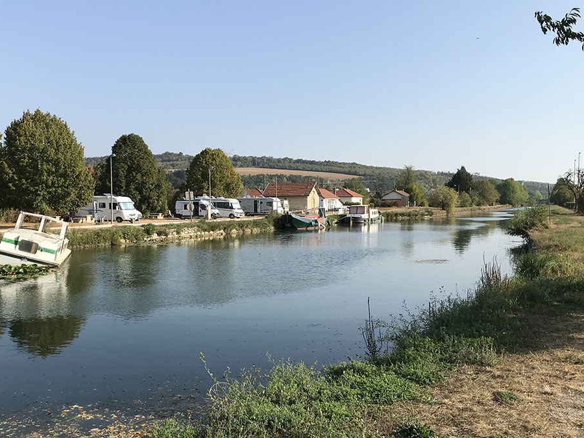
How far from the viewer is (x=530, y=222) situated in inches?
1362

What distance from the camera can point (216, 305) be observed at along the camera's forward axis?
1580 centimetres

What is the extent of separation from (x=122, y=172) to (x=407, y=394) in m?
45.2

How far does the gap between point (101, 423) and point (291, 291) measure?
444 inches

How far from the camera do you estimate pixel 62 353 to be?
10.9m

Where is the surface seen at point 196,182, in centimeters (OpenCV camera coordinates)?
(-1066, -404, 6216)

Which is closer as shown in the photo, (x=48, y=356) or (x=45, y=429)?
(x=45, y=429)

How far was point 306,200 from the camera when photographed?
7296 centimetres

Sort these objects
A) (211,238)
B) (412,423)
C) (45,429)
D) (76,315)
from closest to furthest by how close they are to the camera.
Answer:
(412,423), (45,429), (76,315), (211,238)

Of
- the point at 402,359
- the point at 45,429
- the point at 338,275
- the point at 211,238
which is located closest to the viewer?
the point at 45,429

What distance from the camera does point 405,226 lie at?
2431 inches

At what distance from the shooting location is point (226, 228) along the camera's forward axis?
44192 millimetres

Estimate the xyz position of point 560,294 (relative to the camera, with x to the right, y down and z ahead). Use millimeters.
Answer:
(5999, 1685, 12880)

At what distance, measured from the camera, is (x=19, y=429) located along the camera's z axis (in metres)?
7.12

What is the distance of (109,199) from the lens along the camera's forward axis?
1667 inches

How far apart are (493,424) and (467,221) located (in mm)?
68235

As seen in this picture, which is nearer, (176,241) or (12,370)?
(12,370)

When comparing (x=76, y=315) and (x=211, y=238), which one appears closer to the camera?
(x=76, y=315)

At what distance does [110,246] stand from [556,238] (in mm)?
23011

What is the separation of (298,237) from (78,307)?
28.6 metres

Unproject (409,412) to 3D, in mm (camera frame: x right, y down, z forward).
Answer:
(1273, 2096, 6162)

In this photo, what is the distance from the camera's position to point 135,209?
1849 inches

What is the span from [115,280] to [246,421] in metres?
15.2
